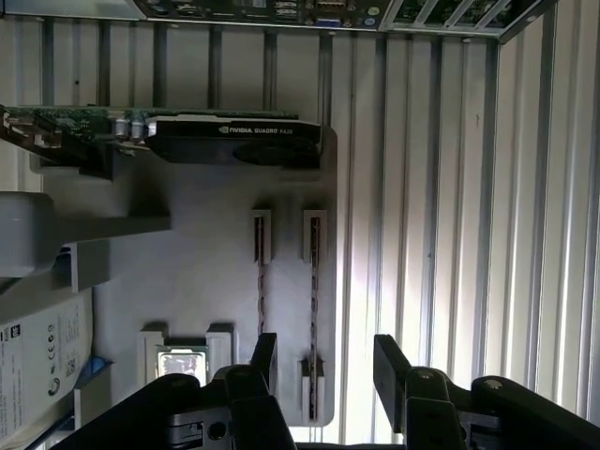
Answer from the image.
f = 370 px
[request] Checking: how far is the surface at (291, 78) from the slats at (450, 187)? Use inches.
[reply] approx. 5.4 inches
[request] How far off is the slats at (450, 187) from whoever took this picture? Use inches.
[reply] approx. 10.5 inches
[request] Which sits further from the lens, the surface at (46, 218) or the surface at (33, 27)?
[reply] the surface at (33, 27)
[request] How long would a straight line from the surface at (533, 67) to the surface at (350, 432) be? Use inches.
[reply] approx. 11.8 inches
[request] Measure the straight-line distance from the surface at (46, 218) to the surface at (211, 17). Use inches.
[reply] approx. 7.1 inches
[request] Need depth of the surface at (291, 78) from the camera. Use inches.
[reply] approx. 10.2 inches
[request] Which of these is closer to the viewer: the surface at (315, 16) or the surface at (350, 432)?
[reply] the surface at (315, 16)
